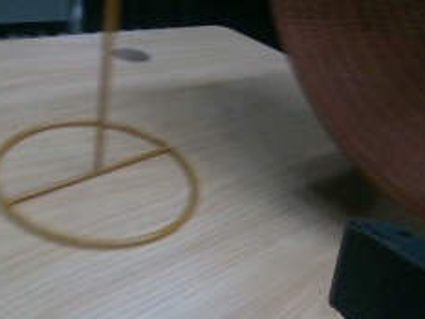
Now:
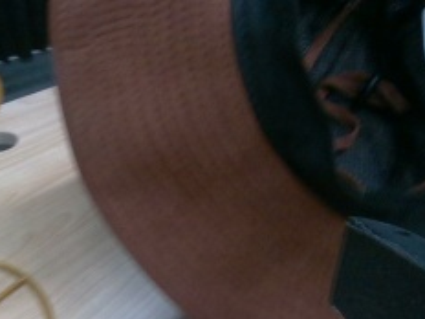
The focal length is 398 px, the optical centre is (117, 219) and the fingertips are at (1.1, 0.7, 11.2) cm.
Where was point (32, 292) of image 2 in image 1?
[175, 158]
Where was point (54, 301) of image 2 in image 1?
[195, 169]
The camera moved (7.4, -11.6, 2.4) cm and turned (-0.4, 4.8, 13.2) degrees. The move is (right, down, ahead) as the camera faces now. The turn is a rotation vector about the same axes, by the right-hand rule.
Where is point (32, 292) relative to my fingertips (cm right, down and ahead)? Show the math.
Match in image 1: (175, 158)
Lens distortion: small
Corrected for the turn = (175, 158) rotated by (0.4, -4.8, -13.2) degrees = (126, 148)
Parallax in y = 148 − 292 = -144 px
Pixels from centre = 148 − 219 = -71 px
Depth = (focal length × move down − pixels from centre × move ahead) ÷ parallax = (398 × (-11.6) − (-71) × 2.4) ÷ (-144) = (-4616.8 − (-170.4)) ÷ (-144) = -4446.4 ÷ (-144) = 30.9 cm
Right of the camera = (x − centre x) × depth ÷ focal length = (32 − 117) × 30.9 ÷ 398 = -6.6 cm
Down from the camera = (y − centre y) × depth ÷ focal length = (292 − 219) × 30.9 ÷ 398 = 5.7 cm
Offset = (right, down, depth) − fingertips = (-6.6, 5.7, 30.9) − (1.1, 0.7, 11.2) = (-7.7, 5.0, 19.7) cm
If I closed now, would that point be between the fingertips? no
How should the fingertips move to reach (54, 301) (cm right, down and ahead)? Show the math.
Match in image 1: (195, 169)
Lens distortion: small
Corrected for the turn = (195, 169) rotated by (0.4, -4.8, -13.2) degrees = (148, 154)
Parallax in y = 154 − 301 = -147 px
Pixels from centre = 154 − 219 = -65 px
Depth = (focal length × move down − pixels from centre × move ahead) ÷ parallax = (398 × (-11.6) − (-65) × 2.4) ÷ (-147) = (-4616.8 − (-156)) ÷ (-147) = -4460.8 ÷ (-147) = 30.3 cm
Right of the camera = (x − centre x) × depth ÷ focal length = (54 − 117) × 30.3 ÷ 398 = -4.8 cm
Down from the camera = (y − centre y) × depth ÷ focal length = (301 − 219) × 30.3 ÷ 398 = 6.2 cm
Offset = (right, down, depth) − fingertips = (-4.8, 6.2, 30.3) − (1.1, 0.7, 11.2) = (-5.9, 5.5, 19.1) cm
If I closed now, would that point be between the fingertips? no
